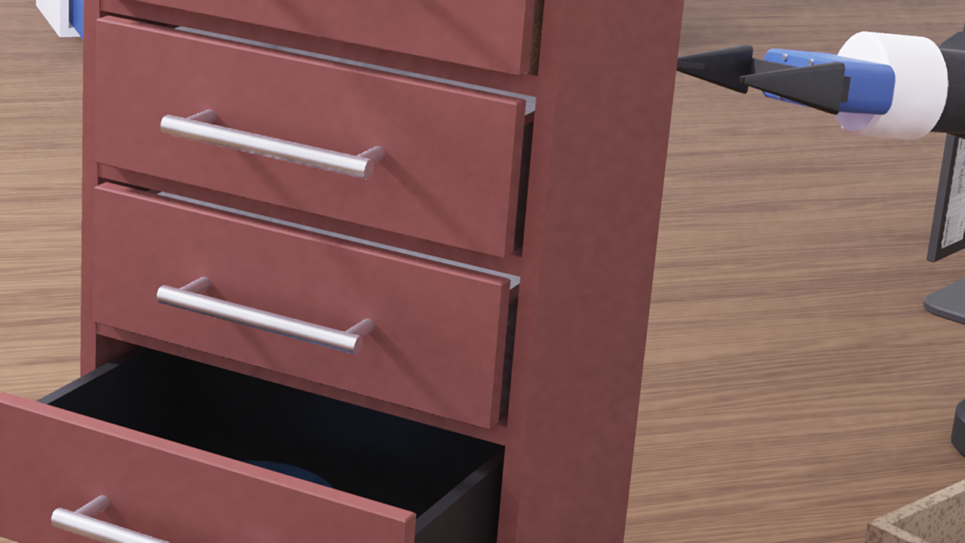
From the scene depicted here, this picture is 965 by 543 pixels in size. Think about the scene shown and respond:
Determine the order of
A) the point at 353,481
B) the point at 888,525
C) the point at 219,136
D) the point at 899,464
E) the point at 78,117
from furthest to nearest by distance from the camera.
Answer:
1. the point at 78,117
2. the point at 899,464
3. the point at 888,525
4. the point at 353,481
5. the point at 219,136

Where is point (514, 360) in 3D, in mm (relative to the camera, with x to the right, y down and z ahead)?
(18, 50, 1141)

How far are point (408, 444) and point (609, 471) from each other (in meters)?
0.130

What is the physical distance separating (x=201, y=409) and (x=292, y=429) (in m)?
0.070

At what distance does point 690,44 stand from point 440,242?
76.38 inches

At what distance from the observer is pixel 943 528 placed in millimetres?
1452

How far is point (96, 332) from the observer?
4.161ft

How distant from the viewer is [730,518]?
1554 millimetres

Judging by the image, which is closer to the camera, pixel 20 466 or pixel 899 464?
pixel 20 466

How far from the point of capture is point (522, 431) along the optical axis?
115.2 centimetres

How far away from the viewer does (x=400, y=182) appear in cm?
112.7

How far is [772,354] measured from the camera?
1.876 meters

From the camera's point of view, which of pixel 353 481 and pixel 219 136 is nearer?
pixel 219 136

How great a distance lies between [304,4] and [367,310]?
0.580ft

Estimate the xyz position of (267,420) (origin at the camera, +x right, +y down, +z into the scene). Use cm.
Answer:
(-14.1, 9.7, 133.1)

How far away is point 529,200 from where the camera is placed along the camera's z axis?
110.8cm

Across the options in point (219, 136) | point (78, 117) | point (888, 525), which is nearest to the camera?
point (219, 136)

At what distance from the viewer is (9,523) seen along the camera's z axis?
119.4cm

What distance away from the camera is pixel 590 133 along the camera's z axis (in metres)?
1.142

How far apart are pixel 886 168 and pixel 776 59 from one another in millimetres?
1100

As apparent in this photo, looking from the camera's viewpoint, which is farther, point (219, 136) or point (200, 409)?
point (200, 409)

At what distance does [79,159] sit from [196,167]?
112.0 centimetres

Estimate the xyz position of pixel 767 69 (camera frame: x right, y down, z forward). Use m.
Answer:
(0.198, -0.140, 1.415)
